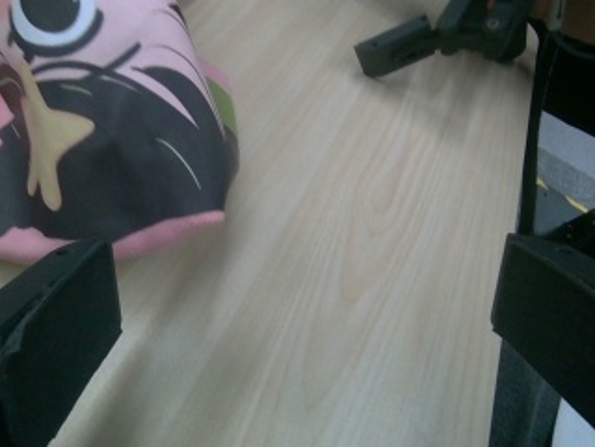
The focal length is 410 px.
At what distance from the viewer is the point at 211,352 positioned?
13.7 cm

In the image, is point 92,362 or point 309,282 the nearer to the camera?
point 92,362

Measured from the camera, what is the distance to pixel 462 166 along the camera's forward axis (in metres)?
0.237

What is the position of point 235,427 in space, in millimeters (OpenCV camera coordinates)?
(-20, 66, 129)

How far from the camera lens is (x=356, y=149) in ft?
0.697

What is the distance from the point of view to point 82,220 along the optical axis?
107 millimetres

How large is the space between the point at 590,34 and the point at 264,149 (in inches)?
9.22

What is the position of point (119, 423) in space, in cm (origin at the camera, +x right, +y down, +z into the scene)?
(-5.4, 6.0, 11.7)

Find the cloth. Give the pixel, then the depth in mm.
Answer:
(58,131), 102 mm

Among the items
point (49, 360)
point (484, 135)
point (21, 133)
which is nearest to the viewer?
point (49, 360)

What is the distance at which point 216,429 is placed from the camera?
0.127 metres

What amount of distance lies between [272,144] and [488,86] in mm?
182

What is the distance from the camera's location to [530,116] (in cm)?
30.7

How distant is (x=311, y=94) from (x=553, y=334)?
6.79 inches

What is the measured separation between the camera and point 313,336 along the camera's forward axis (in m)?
0.154

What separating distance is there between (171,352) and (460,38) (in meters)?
0.202

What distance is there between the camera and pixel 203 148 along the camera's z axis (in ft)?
0.363

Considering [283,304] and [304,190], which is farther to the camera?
[304,190]
